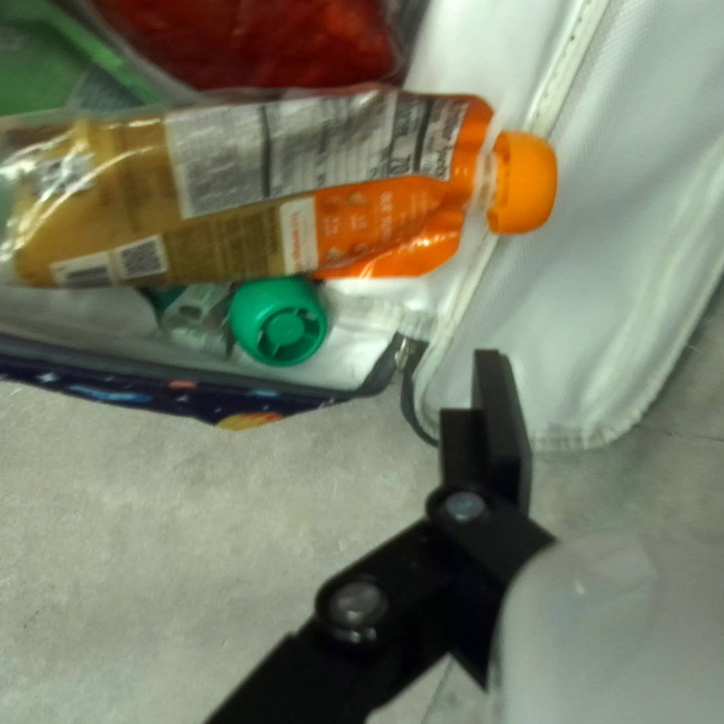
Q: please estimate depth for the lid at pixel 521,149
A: 22.4 cm
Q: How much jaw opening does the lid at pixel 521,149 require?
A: 2.0 cm
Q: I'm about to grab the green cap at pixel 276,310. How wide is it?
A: 3.2 cm
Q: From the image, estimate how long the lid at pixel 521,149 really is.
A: 3.1 cm
